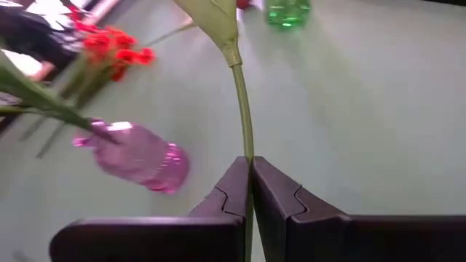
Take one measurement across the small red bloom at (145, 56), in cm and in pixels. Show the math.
Actual size: about 3.5 cm
Edges: (139, 63), (152, 50)
Apparent size = sqrt((152 - 139)^2 + (63 - 50)^2) = 18 px
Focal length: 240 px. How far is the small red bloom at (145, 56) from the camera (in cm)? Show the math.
Distance from the camera = focal length * actual size / apparent size = 240 * 3.5 / 18 = 46.7 cm
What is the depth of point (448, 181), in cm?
19.6
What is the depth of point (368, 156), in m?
0.230
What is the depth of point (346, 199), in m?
0.221
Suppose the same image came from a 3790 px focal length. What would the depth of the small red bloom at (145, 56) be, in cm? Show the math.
Distance from the camera = focal length * actual size / apparent size = 3790 * 3.5 / 18 = 736.9 cm
